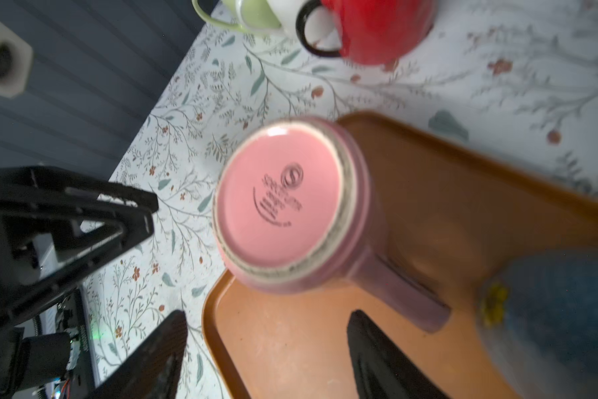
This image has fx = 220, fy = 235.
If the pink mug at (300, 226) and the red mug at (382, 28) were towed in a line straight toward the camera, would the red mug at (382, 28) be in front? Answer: no
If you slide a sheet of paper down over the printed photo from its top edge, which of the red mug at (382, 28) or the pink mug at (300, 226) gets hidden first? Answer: the red mug
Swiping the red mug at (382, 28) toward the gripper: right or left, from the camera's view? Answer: left
